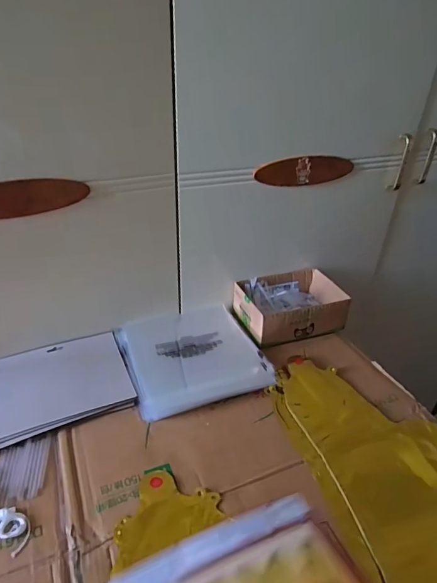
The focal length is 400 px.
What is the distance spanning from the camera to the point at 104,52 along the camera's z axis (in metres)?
0.685

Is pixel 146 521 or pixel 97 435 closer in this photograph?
pixel 146 521

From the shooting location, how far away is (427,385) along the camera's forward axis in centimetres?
143.2

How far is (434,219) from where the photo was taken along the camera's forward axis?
46.48 inches

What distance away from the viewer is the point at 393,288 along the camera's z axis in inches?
54.40

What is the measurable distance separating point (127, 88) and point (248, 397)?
57.0 centimetres

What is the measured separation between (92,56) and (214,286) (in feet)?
1.563

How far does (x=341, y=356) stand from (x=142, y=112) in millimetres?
566

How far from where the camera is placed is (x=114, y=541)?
1.420ft

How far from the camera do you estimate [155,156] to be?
29.43 inches

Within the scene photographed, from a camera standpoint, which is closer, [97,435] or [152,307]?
[97,435]

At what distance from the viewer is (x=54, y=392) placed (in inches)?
24.64

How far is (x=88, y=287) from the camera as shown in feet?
2.297

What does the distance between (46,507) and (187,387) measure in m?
0.243

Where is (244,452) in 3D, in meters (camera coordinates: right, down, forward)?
(0.035, 0.218, 0.535)

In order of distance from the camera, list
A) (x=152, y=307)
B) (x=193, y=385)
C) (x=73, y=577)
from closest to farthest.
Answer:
(x=73, y=577)
(x=193, y=385)
(x=152, y=307)

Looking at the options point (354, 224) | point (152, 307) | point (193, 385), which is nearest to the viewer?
point (193, 385)

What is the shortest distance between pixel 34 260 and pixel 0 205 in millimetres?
129

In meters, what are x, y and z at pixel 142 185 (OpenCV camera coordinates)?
(-0.135, -0.187, 0.710)

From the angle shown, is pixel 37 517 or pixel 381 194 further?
pixel 381 194

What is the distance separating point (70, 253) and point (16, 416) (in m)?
0.272

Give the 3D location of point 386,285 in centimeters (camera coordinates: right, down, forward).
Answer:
(58.7, -2.1, 139.7)

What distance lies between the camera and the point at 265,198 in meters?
0.865
